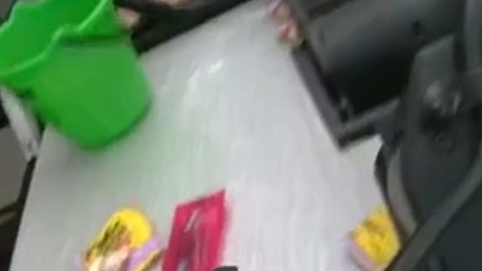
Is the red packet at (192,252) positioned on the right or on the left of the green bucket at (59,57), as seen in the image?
right
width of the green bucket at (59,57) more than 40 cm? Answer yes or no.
no
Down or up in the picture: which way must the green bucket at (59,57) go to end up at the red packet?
down
